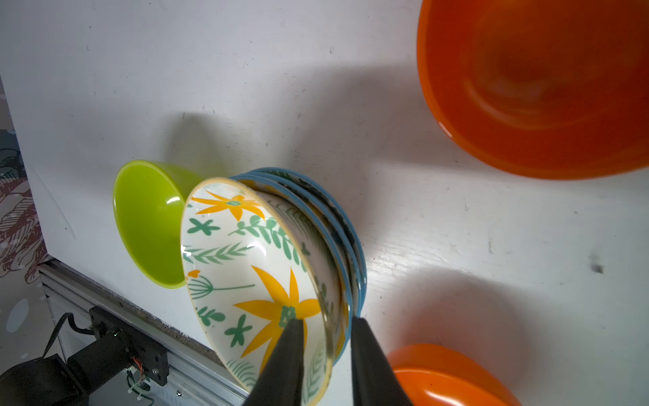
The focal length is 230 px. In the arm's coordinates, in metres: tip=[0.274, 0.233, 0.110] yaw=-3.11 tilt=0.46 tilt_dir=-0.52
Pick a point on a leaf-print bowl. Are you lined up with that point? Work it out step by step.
Leaf-print bowl: at (251, 286)
Going straight down, the gripper lands at: (325, 331)
Error right in the image ≈ -0.077 m
Error up in the image ≈ -0.024 m (measured parallel to the ground, though from here the point appears above the landing spot)
Image right, in the arm's axes = (cos(yaw), sin(yaw)) = (cos(-3.11), sin(-3.11)) = (-1.000, -0.032)
Image up, in the arm's axes = (-sin(yaw), cos(yaw)) = (0.032, -1.000)
Move = error right × image right + error up × image up = -0.077 × (-1.000, -0.032) + (-0.024) × (0.032, -1.000) = (0.076, 0.026) m
Target = tip + move = (0.274, 0.233) + (0.076, 0.026) = (0.350, 0.259) m
Distance to move = √(0.076² + 0.026²) = 0.080 m
Lined up (within 0.02 m)? 0.080 ≥ 0.02, so no
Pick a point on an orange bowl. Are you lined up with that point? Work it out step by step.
Orange bowl: at (431, 389)
Going straight down, the gripper lands at: (325, 331)
Error right in the image ≈ 0.052 m
Error up in the image ≈ -0.096 m
Image right, in the arm's axes = (cos(yaw), sin(yaw)) = (cos(-3.11), sin(-3.11)) = (-1.000, -0.032)
Image up, in the arm's axes = (-sin(yaw), cos(yaw)) = (0.032, -1.000)
Move = error right × image right + error up × image up = 0.052 × (-1.000, -0.032) + (-0.096) × (0.032, -1.000) = (-0.055, 0.094) m
Target = tip + move = (0.274, 0.233) + (-0.055, 0.094) = (0.219, 0.327) m
Distance to move = √((-0.055)² + 0.094²) = 0.109 m
Lined up (within 0.02 m)? 0.109 ≥ 0.02, so no
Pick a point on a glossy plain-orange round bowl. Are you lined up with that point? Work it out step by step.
Glossy plain-orange round bowl: at (535, 71)
Going straight down, the gripper lands at: (325, 331)
Error right in the image ≈ 0.082 m
Error up in the image ≈ 0.107 m
Image right, in the arm's axes = (cos(yaw), sin(yaw)) = (cos(-3.11), sin(-3.11)) = (-1.000, -0.032)
Image up, in the arm's axes = (-sin(yaw), cos(yaw)) = (0.032, -1.000)
Move = error right × image right + error up × image up = 0.082 × (-1.000, -0.032) + 0.107 × (0.032, -1.000) = (-0.079, -0.110) m
Target = tip + move = (0.274, 0.233) + (-0.079, -0.110) = (0.195, 0.123) m
Distance to move = √((-0.079)² + (-0.110)²) = 0.135 m
Lined up (within 0.02 m)? 0.135 ≥ 0.02, so no
